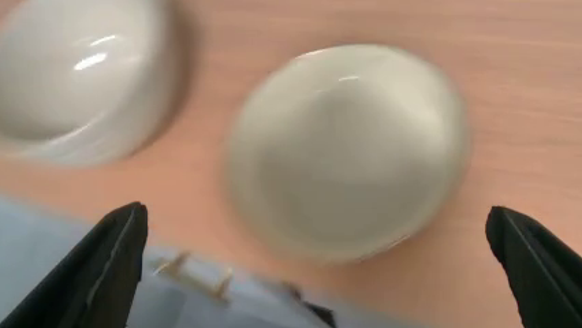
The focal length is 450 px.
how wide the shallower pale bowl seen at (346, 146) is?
16.6 centimetres
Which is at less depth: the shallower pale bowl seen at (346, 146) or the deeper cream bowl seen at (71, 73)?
the shallower pale bowl
